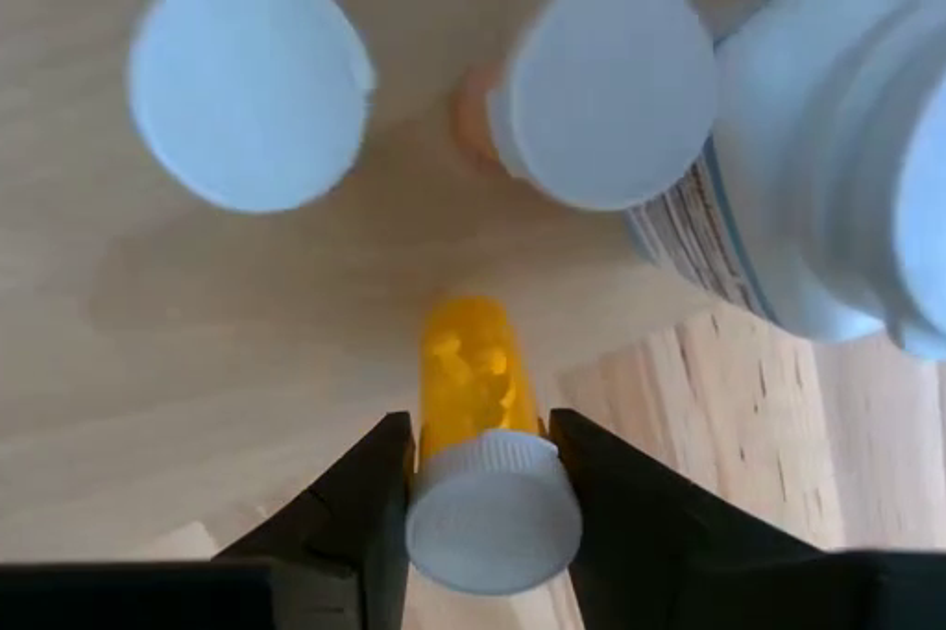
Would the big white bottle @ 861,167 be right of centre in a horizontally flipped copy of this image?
No
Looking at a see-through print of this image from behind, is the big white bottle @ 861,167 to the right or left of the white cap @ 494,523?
Left
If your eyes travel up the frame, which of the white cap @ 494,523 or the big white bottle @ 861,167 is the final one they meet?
The big white bottle
